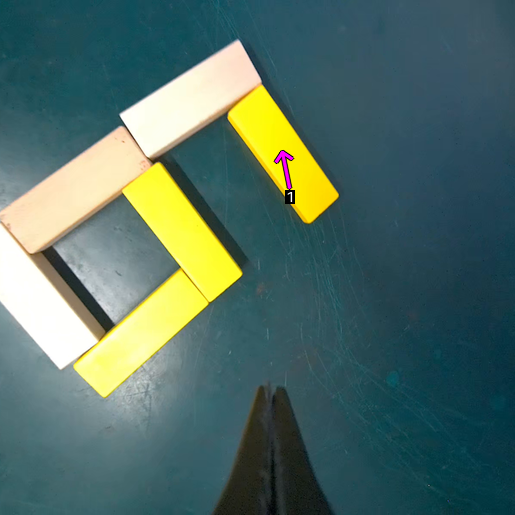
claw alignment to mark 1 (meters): 0.013 to the right, 0.053 up
